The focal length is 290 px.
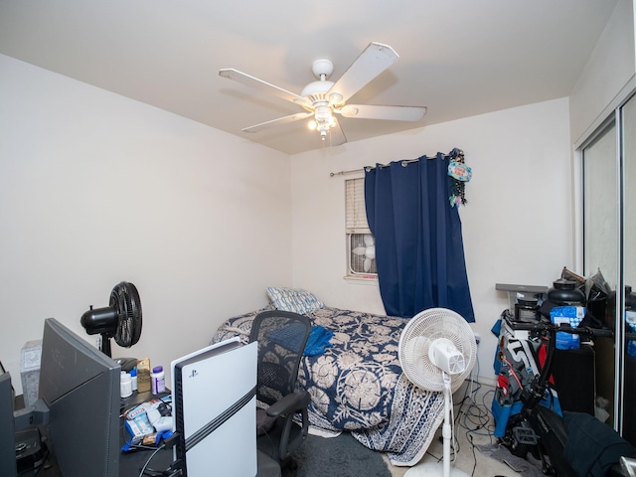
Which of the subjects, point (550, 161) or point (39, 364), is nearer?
point (39, 364)

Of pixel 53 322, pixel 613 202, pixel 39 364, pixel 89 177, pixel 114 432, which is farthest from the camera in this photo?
pixel 89 177

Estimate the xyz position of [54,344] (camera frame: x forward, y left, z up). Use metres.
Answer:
(0.96, 0.88, -0.35)

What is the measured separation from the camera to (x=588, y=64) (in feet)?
6.31

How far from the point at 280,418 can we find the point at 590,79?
294 centimetres

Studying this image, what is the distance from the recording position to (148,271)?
2426mm

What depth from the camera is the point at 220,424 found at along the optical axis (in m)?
0.87

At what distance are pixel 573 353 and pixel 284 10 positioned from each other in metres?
2.62

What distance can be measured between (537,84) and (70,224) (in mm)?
3613

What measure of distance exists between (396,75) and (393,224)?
1.58 m

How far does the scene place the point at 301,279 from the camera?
13.1ft

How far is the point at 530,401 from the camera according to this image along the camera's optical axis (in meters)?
1.84

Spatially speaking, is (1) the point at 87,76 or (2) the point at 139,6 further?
(1) the point at 87,76

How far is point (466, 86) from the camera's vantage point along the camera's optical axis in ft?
7.40

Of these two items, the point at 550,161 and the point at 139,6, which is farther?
the point at 550,161

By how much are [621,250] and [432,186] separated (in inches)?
62.4

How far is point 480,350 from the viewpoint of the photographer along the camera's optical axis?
2.84 meters

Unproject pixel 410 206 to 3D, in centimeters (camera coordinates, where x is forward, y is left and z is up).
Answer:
(309, -100, 35)

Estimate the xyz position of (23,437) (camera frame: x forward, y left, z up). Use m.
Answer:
(1.03, 1.06, -0.71)

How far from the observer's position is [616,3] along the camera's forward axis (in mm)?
1434

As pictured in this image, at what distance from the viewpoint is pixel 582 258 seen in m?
2.34

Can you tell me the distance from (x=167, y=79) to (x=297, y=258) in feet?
8.31

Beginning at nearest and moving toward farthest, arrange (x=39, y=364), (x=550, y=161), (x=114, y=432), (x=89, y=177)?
(x=114, y=432), (x=39, y=364), (x=89, y=177), (x=550, y=161)
